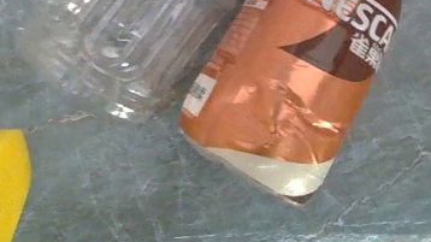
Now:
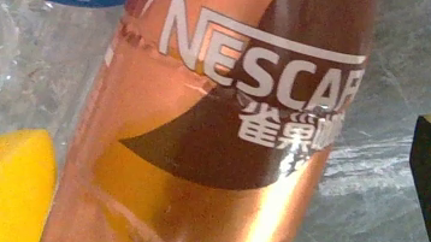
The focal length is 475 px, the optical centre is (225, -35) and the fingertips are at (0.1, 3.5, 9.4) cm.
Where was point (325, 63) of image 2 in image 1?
[389, 20]
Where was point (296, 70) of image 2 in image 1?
[379, 20]
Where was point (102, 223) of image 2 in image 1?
[261, 94]
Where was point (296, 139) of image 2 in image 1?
[372, 58]
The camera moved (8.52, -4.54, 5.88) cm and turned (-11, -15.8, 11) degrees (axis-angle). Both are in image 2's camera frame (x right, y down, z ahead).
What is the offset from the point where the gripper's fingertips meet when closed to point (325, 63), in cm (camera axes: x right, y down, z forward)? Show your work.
In image 1: (389, 20)
Lens distortion: small
Corrected for the turn = (389, 20) rotated by (11, 15.8, -11) degrees = (556, -122)
Parallax in x = 556 − 325 = 231 px
Pixels from centre = 556 − 225 = 331 px
Depth = (focal length × move right − pixels from centre × move ahead) ÷ parallax = (475 × 8.52 − 331 × 5.88) ÷ 231 = (4047 − 1946.28) ÷ 231 = 2100.72 ÷ 231 = 9.1 cm
Right of the camera = (x − centre x) × depth ÷ focal length = (325 − 225) × 9.1 ÷ 475 = 1.9 cm
Down from the camera = (y − centre y) × depth ÷ focal length = (63 − (-35)) × 9.1 ÷ 475 = 1.9 cm
From the fingertips = (right, down, depth) − fingertips = (1.9, 1.9, 9.1) − (0.1, 3.5, 9.4) = (1.8, -1.6, -0.3) cm
Between the fingers? maybe
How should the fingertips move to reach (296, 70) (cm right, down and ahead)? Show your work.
In image 1: (379, 20)
Lens distortion: small
Corrected for the turn = (379, 20) rotated by (11, 15.8, -11) degrees = (543, -119)
Parallax in x = 543 − 296 = 247 px
Pixels from centre = 543 − 225 = 318 px
Depth = (focal length × move right − pixels from centre × move ahead) ÷ parallax = (475 × 8.52 − 318 × 5.88) ÷ 247 = (4047 − 1869.84) ÷ 247 = 2177.16 ÷ 247 = 8.8 cm
Right of the camera = (x − centre x) × depth ÷ focal length = (296 − 225) × 8.8 ÷ 475 = 1.3 cm
Down from the camera = (y − centre y) × depth ÷ focal length = (70 − (-35)) × 8.8 ÷ 475 = 1.9 cm
From the fingertips = (right, down, depth) − fingertips = (1.3, 1.9, 8.8) − (0.1, 3.5, 9.4) = (1.2, -1.6, -0.6) cm
Between the fingers? maybe
